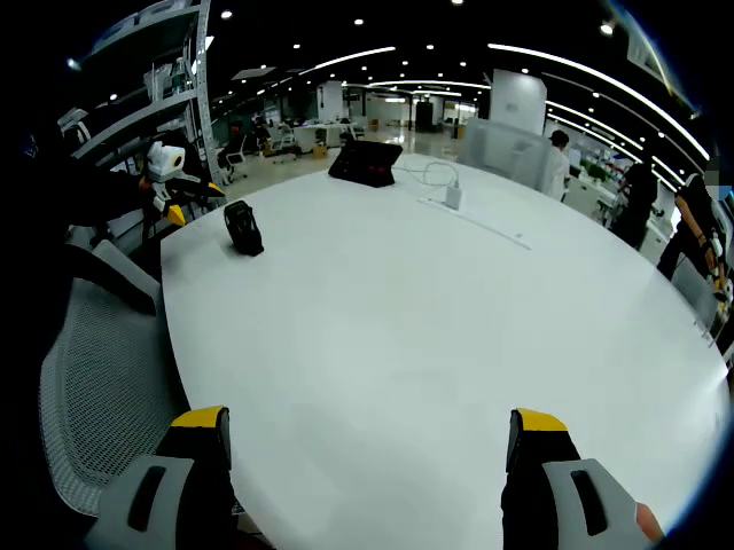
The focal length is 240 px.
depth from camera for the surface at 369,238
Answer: approximately 0.414 m
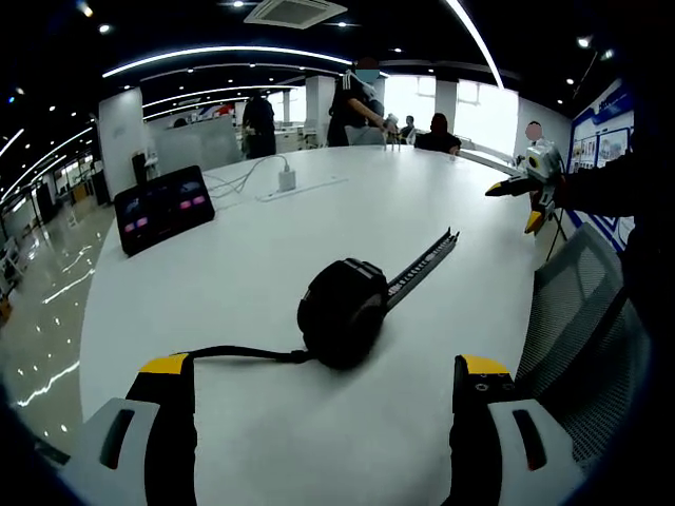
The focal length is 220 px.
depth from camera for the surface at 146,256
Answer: approximately 0.330 m
